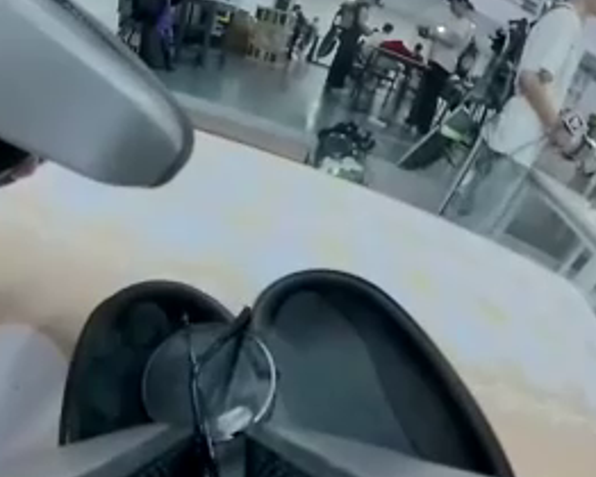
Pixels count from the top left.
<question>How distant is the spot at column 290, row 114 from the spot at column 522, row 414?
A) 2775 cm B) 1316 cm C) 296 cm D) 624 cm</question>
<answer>C</answer>
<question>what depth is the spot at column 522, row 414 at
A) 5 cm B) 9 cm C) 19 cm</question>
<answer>C</answer>
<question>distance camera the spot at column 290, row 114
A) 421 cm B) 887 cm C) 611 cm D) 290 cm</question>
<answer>D</answer>
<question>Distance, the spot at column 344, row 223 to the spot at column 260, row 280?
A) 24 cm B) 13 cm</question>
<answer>B</answer>
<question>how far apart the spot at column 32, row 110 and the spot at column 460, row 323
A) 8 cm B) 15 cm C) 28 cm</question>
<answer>C</answer>
